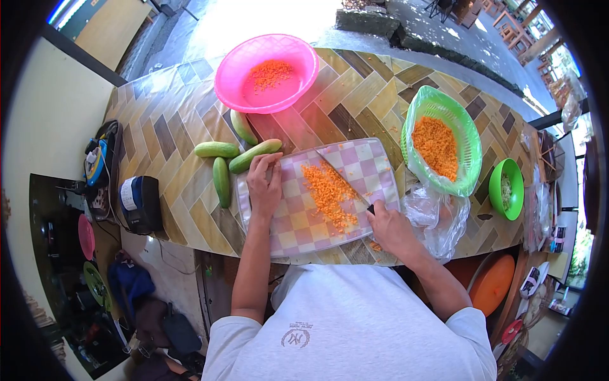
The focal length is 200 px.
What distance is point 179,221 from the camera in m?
0.445

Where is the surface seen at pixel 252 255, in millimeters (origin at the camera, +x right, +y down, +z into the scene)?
(-102, 141, 369)

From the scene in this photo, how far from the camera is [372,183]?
421 millimetres

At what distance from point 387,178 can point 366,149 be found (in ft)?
0.277

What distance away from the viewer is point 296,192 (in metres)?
0.429

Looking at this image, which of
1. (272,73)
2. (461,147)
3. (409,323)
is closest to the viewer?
(409,323)

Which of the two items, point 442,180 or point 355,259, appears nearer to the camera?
point 442,180

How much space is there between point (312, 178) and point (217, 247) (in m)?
0.289

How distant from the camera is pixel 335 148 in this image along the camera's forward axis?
0.433 meters

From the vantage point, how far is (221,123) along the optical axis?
46.8 cm

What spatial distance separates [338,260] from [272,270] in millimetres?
200

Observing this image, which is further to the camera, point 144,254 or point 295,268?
point 144,254

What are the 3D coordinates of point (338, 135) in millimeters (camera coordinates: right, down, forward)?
(86, -118, 451)

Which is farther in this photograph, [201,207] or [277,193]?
[201,207]

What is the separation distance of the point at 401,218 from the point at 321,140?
0.251 meters

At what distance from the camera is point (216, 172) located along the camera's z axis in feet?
1.371

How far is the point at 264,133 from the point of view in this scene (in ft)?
1.499

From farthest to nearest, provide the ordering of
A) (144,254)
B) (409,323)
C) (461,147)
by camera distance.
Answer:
1. (144,254)
2. (461,147)
3. (409,323)

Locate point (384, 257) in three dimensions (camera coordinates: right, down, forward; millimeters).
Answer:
(198, 175, 419)

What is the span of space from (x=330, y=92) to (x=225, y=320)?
575 millimetres

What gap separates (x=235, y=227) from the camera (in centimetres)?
43.8

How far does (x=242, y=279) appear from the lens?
36.4cm

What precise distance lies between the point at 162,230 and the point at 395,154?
66.5cm
